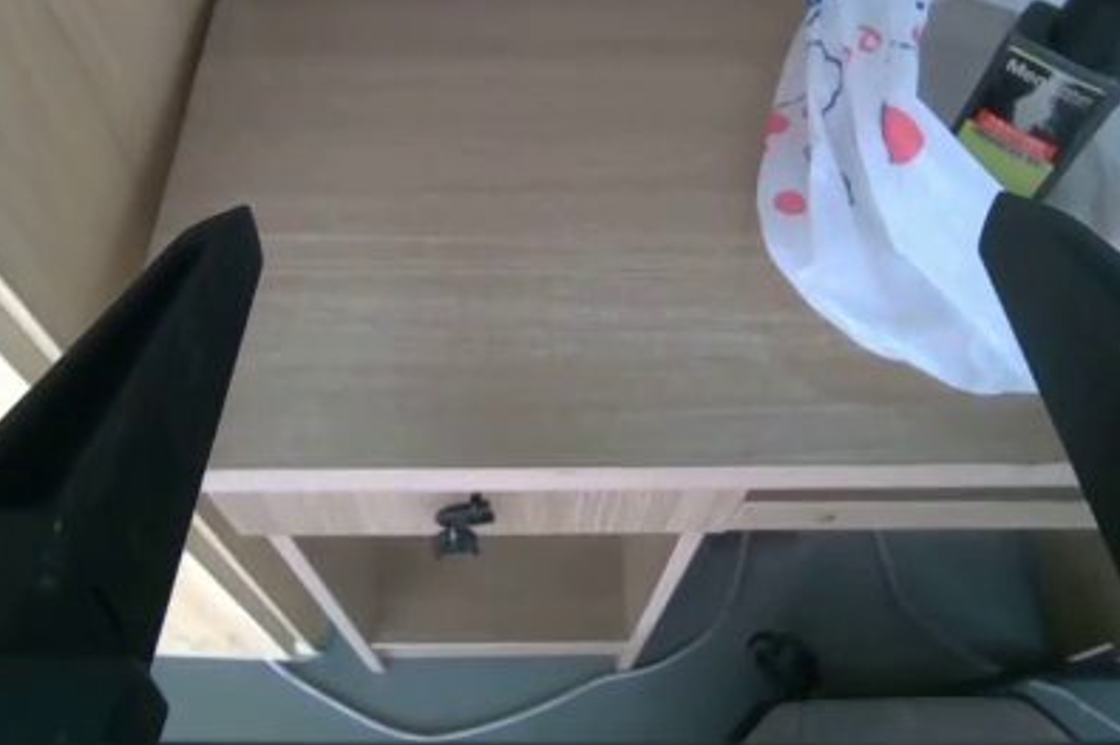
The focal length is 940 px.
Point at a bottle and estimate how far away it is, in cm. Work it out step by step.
Location: (1061, 72)
Edges: (1004, 39), (1112, 107)
Span in pixels = √((1112 − 1004)² + (107 − 39)²) = 128 px
Physical span ≈ 5.7 cm
Distance = focal length × physical span ÷ span in pixels = 940 × 5.7 ÷ 128 = 41.9 cm
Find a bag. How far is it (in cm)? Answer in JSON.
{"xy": [905, 182], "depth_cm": 40.3}
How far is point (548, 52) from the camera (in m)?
0.550
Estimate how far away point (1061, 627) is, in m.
1.004
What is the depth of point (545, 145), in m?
0.512
